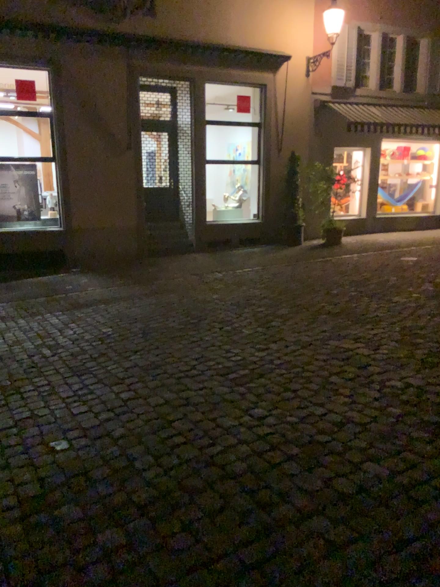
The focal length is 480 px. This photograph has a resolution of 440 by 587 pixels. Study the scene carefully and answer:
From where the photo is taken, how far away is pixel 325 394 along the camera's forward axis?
3.57 metres

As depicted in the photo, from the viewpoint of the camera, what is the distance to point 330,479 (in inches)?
99.5

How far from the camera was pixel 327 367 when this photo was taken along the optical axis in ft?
13.5

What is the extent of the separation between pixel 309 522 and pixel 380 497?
1.31ft

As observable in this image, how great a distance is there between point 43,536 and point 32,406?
5.09 ft

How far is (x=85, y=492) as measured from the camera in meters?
2.56

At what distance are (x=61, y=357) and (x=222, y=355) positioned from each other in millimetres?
1568

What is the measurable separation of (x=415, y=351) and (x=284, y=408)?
1636 mm

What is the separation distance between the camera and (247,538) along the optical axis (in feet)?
6.96

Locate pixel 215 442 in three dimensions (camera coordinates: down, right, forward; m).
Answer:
(0.95, -0.02, 2.97)

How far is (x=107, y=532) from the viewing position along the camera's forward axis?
2.24 metres

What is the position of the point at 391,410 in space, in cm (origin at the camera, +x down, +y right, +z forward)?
(82, 115, 324)

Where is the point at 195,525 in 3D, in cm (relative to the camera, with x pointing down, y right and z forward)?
(110, -11, 224)

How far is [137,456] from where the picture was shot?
286 centimetres

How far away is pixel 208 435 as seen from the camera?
3062 mm

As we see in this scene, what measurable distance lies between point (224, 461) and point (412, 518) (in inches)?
40.1

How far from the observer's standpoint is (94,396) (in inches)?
148
